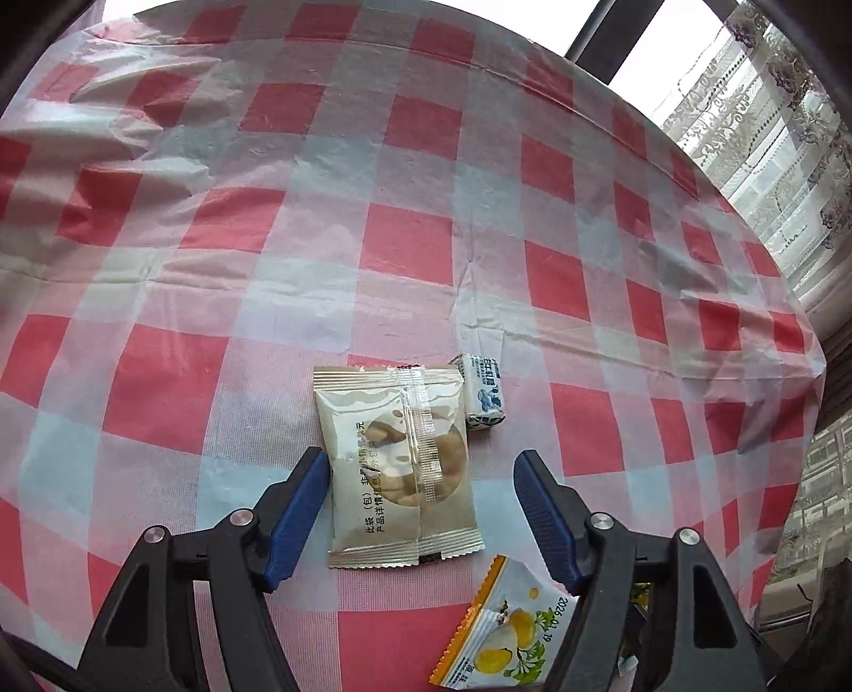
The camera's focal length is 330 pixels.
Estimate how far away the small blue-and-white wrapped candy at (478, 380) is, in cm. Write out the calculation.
Physical span ~ 3.4 cm
Opposite edges: (473, 354), (489, 427)
Apparent span = sqrt((489 - 473)**2 + (427 - 354)**2) = 75 px
Depth = focal length * physical span / apparent span = 330 * 3.4 / 75 = 15.0 cm
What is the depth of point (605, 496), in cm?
15.7
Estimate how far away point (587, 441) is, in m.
0.170
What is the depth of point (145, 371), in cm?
11.0
